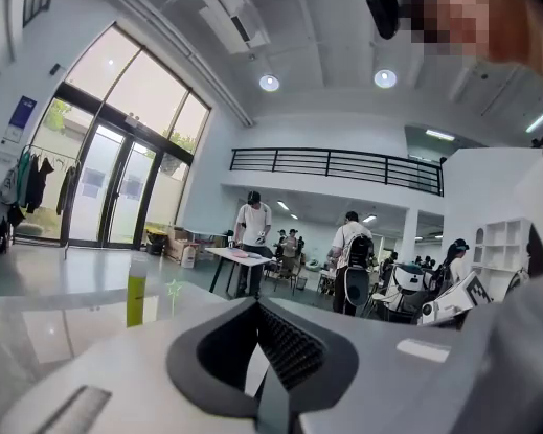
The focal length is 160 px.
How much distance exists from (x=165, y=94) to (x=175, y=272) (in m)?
3.990

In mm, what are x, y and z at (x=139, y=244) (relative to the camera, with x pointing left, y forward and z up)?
(2912, 2784, -606)

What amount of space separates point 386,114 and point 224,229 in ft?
20.036

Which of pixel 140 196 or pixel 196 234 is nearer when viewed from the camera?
pixel 140 196

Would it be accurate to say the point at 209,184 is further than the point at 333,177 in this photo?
Yes

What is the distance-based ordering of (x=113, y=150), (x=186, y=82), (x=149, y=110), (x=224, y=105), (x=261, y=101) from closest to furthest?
(x=113, y=150)
(x=149, y=110)
(x=186, y=82)
(x=224, y=105)
(x=261, y=101)

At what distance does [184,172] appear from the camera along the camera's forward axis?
12.292 ft

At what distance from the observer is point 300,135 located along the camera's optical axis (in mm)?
4331

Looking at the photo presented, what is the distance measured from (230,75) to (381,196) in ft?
17.666

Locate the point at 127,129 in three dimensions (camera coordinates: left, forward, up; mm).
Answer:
(2733, 2086, 1745)

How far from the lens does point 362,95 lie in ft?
12.168

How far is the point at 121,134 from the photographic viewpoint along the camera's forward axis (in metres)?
2.048

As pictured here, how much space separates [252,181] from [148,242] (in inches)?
122.77

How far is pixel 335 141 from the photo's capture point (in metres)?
3.968

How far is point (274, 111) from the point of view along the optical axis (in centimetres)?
463.4

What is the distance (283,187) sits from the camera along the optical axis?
4067 mm

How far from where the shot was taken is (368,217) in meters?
4.870

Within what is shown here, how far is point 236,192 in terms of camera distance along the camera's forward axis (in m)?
5.671

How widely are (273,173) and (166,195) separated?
9.323 feet

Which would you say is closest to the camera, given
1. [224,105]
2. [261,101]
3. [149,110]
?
[149,110]

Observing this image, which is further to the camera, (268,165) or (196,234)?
(268,165)

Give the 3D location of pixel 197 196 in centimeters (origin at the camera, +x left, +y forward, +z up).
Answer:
(199.7, 395.5, 57.7)

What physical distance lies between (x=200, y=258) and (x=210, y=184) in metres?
2.142
